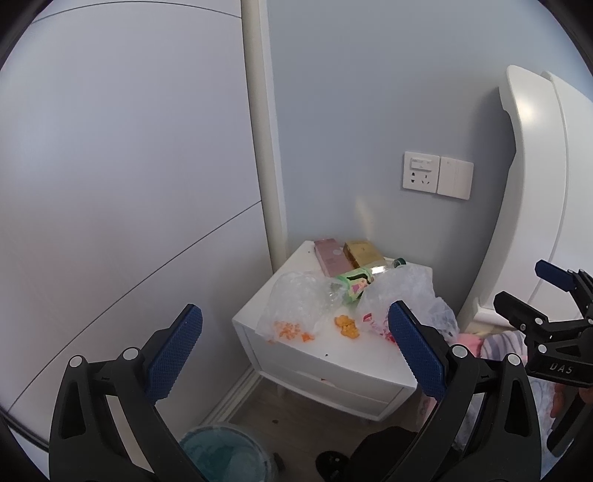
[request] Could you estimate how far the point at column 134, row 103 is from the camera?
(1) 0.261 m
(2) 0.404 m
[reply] (1) 0.261 m
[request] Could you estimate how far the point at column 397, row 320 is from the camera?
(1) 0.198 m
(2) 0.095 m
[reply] (2) 0.095 m
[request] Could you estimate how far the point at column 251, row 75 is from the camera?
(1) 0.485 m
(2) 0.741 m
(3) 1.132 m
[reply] (1) 0.485 m
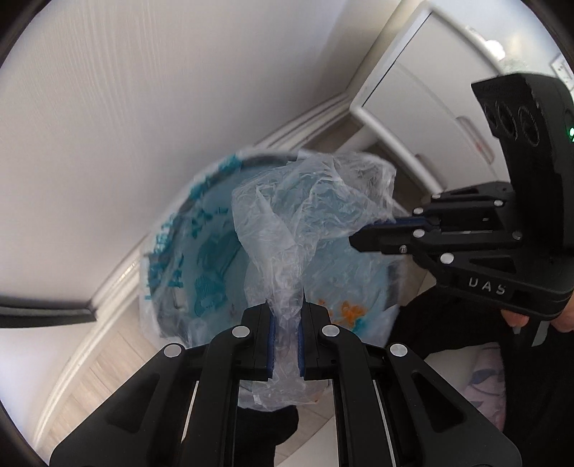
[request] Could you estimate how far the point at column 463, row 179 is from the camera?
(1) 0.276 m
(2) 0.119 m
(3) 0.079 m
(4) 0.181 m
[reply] (1) 0.276 m
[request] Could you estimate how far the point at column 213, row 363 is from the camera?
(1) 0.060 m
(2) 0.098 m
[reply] (1) 0.060 m
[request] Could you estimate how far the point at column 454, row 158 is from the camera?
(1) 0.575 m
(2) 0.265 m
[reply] (2) 0.265 m
